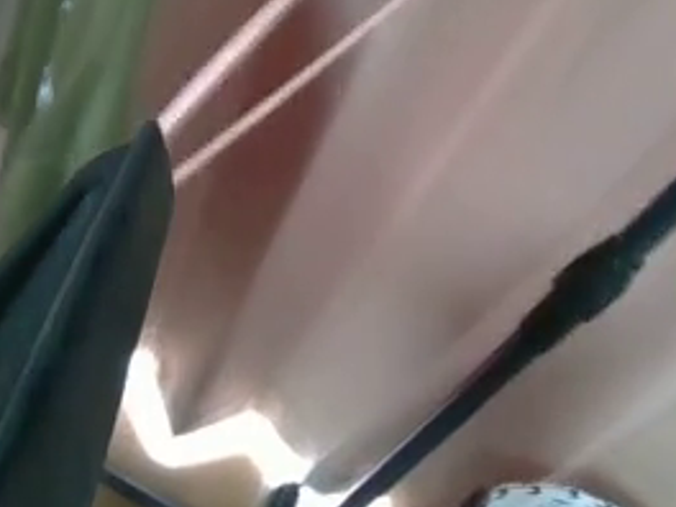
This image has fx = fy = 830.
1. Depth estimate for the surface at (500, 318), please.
34.0 in
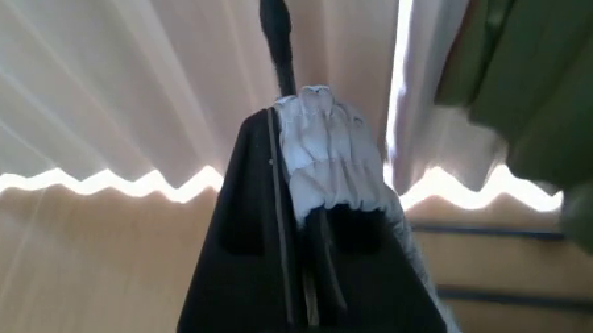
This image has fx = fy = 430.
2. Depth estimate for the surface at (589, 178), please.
26.4 in
